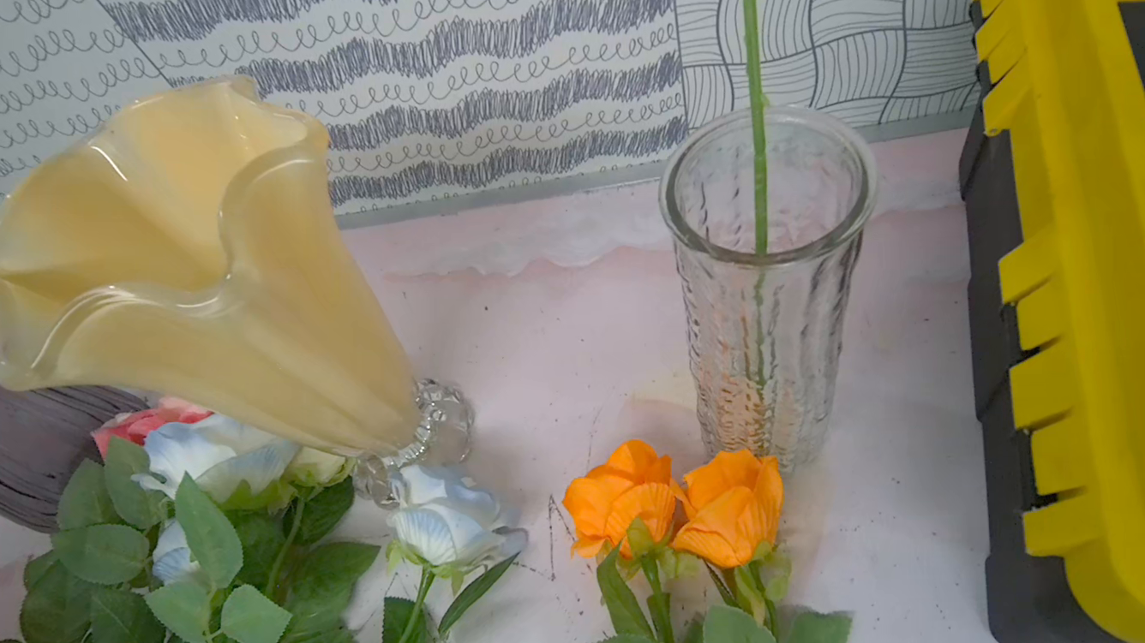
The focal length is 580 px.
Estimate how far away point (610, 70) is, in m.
0.469
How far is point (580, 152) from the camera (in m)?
0.532
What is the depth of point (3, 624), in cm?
40.8
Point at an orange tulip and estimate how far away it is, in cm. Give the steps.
Position in the image: (732, 498)
Opposite edges: (683, 499), (779, 517)
Apparent size = √((779 − 683)² + (517 − 499)²) = 98 px
Actual size ≈ 5.1 cm
Distance = focal length × actual size ÷ apparent size = 580 × 5.1 ÷ 98 = 30.2 cm
